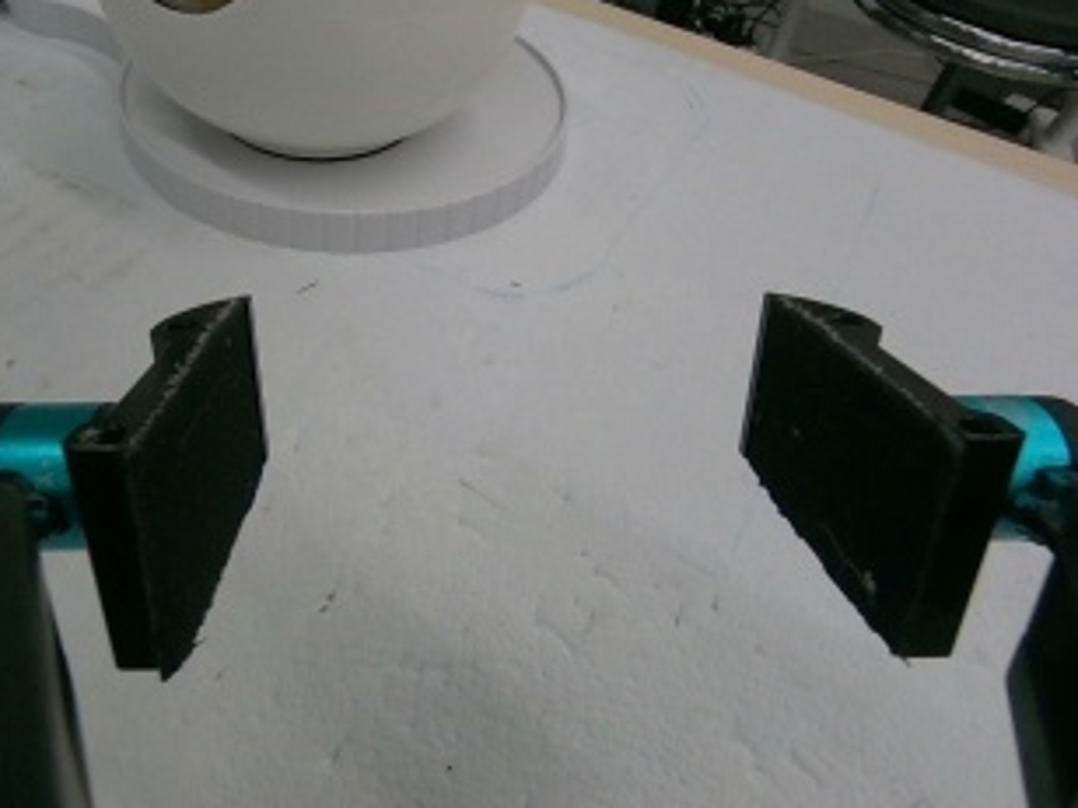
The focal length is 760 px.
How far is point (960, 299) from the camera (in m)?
0.256
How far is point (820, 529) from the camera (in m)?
0.096
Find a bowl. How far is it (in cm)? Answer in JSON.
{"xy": [344, 54], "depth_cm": 20.0}
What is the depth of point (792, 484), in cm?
10.2
